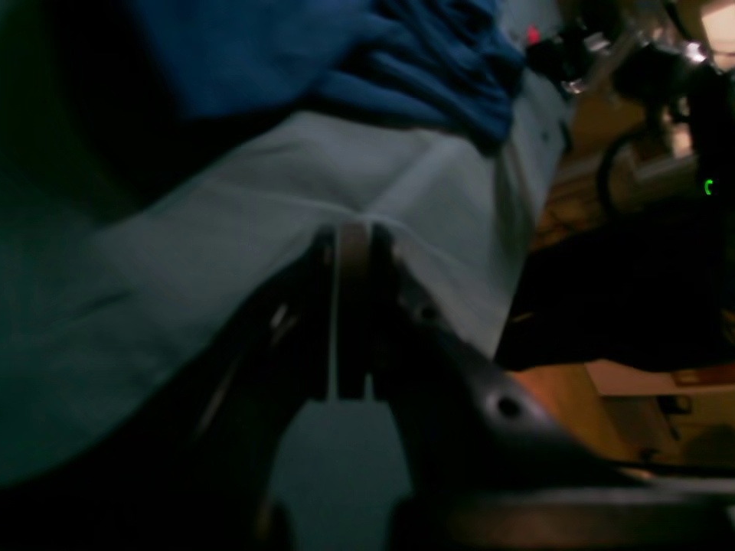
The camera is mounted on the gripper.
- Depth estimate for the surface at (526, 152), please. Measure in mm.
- I'd say 504 mm.
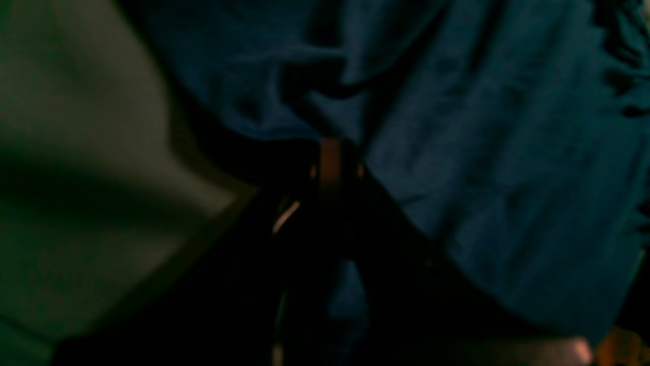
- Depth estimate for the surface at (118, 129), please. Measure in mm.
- I'd say 88 mm.
